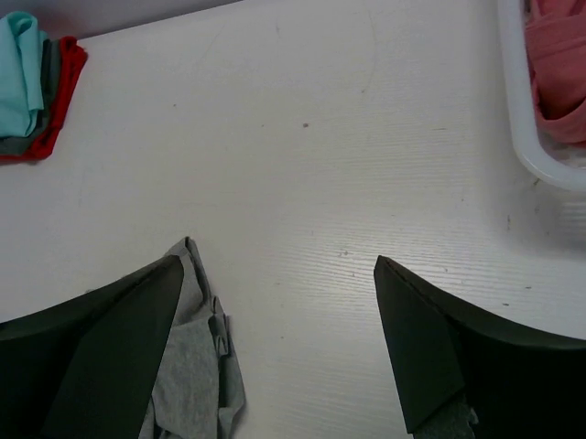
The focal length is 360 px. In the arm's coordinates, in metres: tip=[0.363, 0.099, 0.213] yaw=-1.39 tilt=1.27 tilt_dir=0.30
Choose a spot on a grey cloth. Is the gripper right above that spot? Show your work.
Grey cloth: at (196, 402)
Where the gripper would land: (366, 315)
Error right in the image ≈ -0.153 m
Error up in the image ≈ -0.076 m
Image right, in the arm's axes = (cos(yaw), sin(yaw)) = (cos(-1.39), sin(-1.39)) = (0.180, -0.984)
Image up, in the arm's axes = (-sin(yaw), cos(yaw)) = (0.984, 0.180)
Move = error right × image right + error up × image up = -0.153 × (0.180, -0.984) + (-0.076) × (0.984, 0.180) = (-0.102, 0.137) m
New position = tip + move = (0.363, 0.099) + (-0.102, 0.137) = (0.261, 0.236) m
Distance to move = √((-0.102)² + 0.137²) = 0.171 m
Lined up (within 0.02 m)? 0.171 ≥ 0.02, so no
